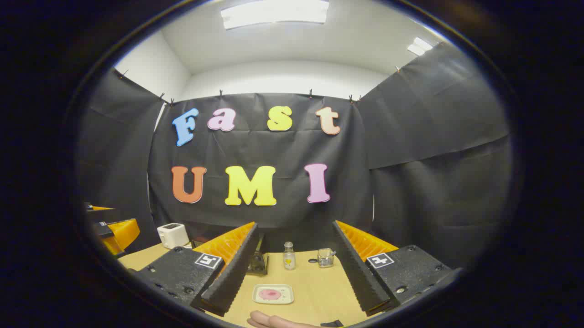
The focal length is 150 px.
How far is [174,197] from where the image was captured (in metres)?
0.826

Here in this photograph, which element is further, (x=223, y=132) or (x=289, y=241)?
(x=223, y=132)

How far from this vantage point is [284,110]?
113.6cm

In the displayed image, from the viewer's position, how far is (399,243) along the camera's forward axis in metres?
0.621

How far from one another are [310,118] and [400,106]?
740 millimetres

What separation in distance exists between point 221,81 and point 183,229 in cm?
211.1

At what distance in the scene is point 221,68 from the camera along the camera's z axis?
65.60 inches

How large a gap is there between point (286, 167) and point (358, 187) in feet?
1.865

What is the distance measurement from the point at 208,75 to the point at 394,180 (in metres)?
2.827

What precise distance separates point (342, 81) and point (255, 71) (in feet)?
4.342

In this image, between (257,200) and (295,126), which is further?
(295,126)

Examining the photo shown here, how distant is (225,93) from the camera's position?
44.06 inches

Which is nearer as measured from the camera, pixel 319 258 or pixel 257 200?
pixel 319 258

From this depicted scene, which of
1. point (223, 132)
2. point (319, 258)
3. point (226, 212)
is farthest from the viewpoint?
point (223, 132)

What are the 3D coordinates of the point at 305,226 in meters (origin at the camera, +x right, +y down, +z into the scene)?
(0.085, 0.463, 0.932)

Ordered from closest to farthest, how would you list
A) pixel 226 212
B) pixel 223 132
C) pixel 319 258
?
1. pixel 319 258
2. pixel 226 212
3. pixel 223 132

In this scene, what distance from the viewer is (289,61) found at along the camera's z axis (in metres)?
1.806

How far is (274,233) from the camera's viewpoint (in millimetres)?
896

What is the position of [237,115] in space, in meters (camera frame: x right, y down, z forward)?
(-0.450, -0.477, 1.067)

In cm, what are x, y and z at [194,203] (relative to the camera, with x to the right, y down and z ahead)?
(-71.1, 29.9, 85.3)

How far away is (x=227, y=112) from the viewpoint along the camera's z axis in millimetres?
1055

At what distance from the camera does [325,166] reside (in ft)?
3.411

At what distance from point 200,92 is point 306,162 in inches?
74.40
